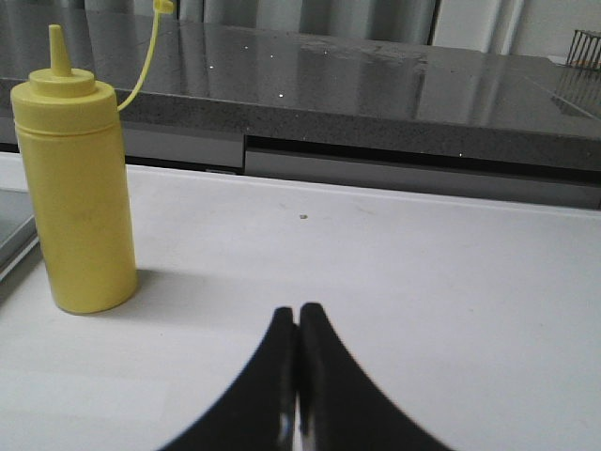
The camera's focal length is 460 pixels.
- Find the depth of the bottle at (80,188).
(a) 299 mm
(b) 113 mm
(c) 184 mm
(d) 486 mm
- a
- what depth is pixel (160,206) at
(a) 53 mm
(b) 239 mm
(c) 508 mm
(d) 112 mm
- c
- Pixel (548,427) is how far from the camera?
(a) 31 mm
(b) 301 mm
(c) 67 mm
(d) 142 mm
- b
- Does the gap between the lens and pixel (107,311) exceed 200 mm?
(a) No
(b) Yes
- b
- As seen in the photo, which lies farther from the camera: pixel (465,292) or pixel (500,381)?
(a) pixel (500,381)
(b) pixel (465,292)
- b
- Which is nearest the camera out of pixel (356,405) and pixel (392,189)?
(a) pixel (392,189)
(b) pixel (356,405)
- b
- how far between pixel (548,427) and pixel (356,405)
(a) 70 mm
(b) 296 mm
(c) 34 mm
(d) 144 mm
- b
